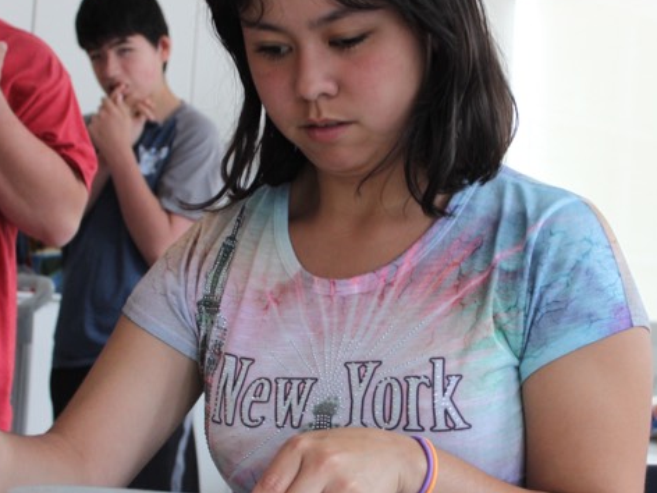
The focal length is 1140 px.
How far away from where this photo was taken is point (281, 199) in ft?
3.96

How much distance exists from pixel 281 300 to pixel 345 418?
145 mm

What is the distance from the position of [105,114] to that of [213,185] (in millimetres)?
288

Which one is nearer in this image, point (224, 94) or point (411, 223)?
point (411, 223)

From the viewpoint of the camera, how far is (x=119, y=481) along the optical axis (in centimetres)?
112

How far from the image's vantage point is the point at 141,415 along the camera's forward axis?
44.4 inches

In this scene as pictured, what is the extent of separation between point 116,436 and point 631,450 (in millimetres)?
492

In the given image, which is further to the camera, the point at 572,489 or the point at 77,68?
the point at 77,68

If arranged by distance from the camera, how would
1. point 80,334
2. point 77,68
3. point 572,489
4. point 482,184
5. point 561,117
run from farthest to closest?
point 561,117 → point 77,68 → point 80,334 → point 482,184 → point 572,489

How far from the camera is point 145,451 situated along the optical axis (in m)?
1.14

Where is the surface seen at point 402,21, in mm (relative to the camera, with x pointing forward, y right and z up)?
(1031, 67, 203)

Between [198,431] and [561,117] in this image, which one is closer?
[198,431]

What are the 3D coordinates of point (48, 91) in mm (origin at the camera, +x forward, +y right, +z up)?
(1816, -441, 244)

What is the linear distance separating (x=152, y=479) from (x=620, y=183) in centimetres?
309

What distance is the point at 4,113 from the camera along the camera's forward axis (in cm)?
167

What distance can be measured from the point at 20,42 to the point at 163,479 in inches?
39.5

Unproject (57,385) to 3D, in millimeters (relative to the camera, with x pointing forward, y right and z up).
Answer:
(2478, -583, -299)

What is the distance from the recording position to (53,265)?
337 centimetres

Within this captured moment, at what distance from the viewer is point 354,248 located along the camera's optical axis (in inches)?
43.4

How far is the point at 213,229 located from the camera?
1.21 m

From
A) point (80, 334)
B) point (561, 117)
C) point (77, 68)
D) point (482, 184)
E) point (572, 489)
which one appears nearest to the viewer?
point (572, 489)

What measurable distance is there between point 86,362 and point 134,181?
396 millimetres

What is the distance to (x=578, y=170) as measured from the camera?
508cm
